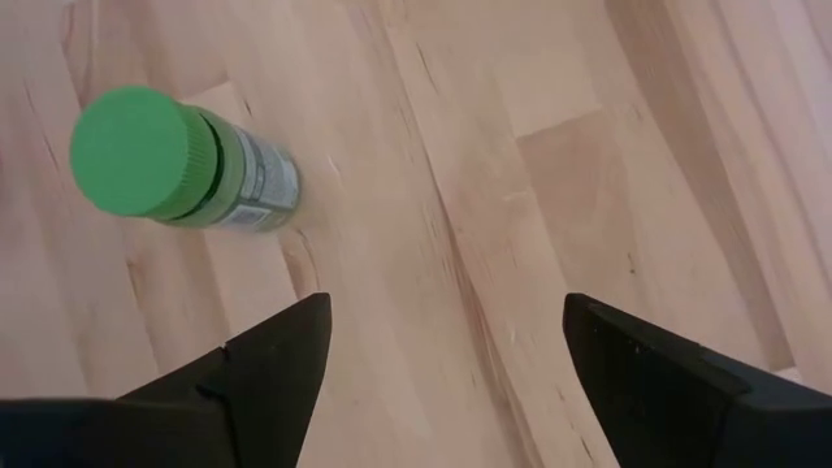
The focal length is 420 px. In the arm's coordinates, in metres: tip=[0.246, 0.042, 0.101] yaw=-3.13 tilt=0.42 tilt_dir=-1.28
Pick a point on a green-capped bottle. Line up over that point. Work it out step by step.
Green-capped bottle: at (147, 151)
Going straight down, the gripper lands at: (459, 281)
Offset right in the picture ≈ -0.096 m
Offset up in the picture ≈ 0.047 m
Picture right, in the arm's axes = (cos(yaw), sin(yaw)) = (cos(-3.13), sin(-3.13)) = (-1.000, -0.012)
Picture up, in the arm's axes = (-sin(yaw), cos(yaw)) = (0.012, -1.000)
Move = offset right × picture right + offset up × picture up = -0.096 × (-1.000, -0.012) + 0.047 × (0.012, -1.000) = (0.097, -0.046) m
New position = tip + move = (0.246, 0.042) + (0.097, -0.046) = (0.343, -0.004) m
Length of the move = √(0.097² + (-0.046)²) = 0.107 m
Lined up to begin with (within 0.02 m)? 0.107 ≥ 0.02, so no
